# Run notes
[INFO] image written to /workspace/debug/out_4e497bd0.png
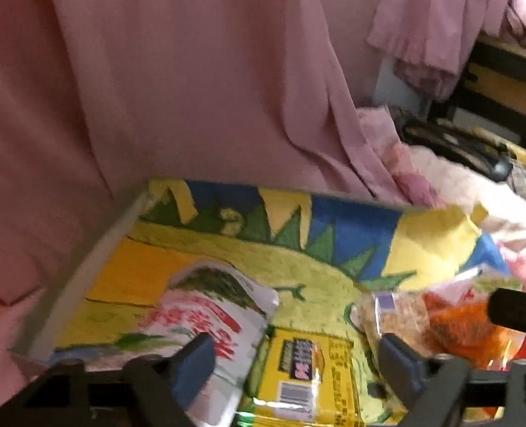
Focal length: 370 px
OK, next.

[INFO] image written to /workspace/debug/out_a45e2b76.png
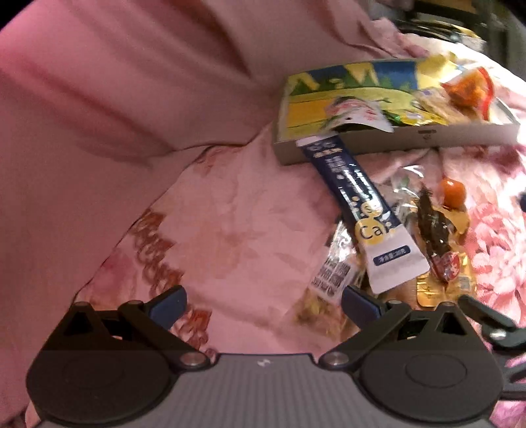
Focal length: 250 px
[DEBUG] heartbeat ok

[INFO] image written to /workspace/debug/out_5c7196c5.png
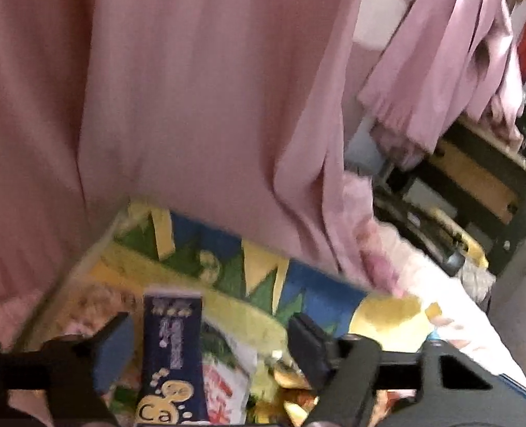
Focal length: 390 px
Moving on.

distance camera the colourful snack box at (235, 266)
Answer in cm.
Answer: 38
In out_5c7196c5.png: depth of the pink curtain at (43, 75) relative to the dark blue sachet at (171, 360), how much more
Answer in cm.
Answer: 6
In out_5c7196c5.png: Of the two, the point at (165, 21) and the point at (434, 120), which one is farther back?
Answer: point at (434, 120)
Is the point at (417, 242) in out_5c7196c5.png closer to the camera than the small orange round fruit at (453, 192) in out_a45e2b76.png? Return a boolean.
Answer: false
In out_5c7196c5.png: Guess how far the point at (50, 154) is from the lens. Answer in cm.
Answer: 31
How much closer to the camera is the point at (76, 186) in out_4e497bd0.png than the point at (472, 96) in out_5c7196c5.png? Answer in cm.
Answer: 34
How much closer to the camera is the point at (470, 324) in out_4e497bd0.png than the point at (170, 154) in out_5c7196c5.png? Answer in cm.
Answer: 20
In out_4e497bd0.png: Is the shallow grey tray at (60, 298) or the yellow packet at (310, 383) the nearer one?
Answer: yellow packet
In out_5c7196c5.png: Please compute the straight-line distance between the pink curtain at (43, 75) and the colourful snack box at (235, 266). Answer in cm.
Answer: 26
